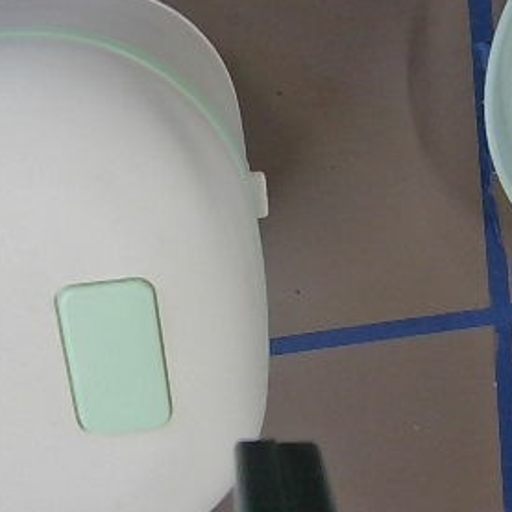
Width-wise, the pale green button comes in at 25 millimeters.
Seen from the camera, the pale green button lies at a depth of 221 millimeters.
